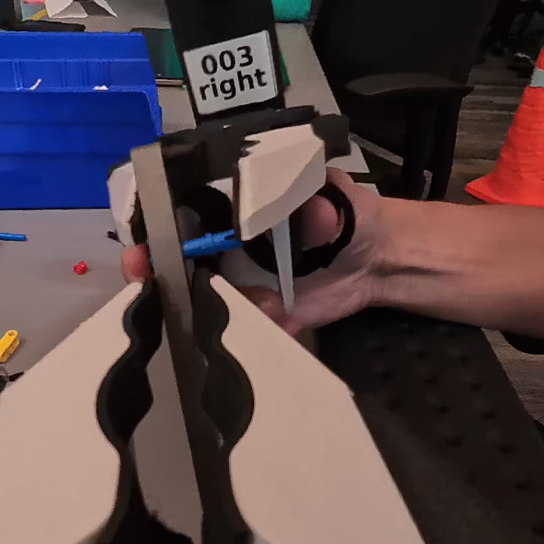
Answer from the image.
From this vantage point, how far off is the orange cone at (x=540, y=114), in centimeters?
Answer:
211.4
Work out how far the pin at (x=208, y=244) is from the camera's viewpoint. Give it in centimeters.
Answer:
14.9
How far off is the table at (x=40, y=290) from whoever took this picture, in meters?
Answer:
0.368
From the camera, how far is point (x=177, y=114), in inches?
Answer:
28.3
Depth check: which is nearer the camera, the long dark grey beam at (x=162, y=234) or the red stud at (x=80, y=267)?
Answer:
long dark grey beam
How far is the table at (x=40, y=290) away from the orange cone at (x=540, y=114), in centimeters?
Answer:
209.4
